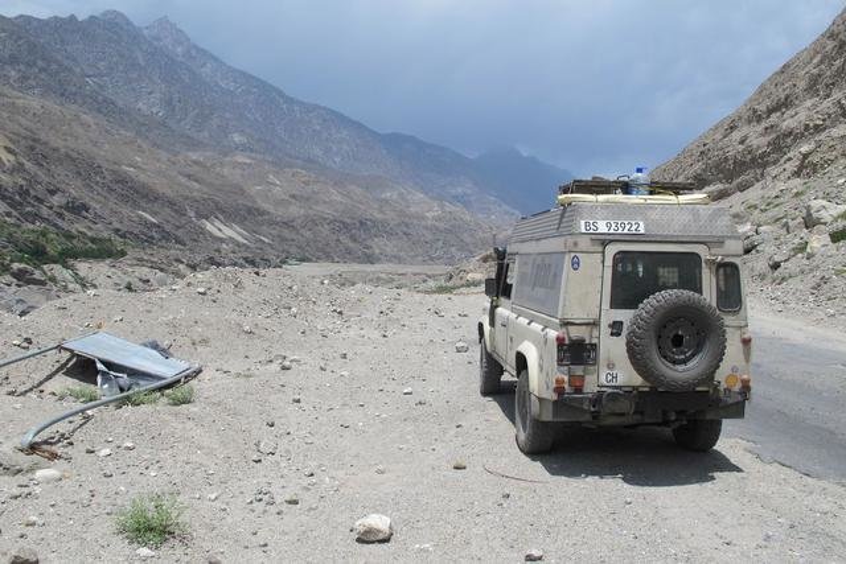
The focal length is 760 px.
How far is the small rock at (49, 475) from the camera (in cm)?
688.7
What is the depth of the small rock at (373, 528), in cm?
593.0
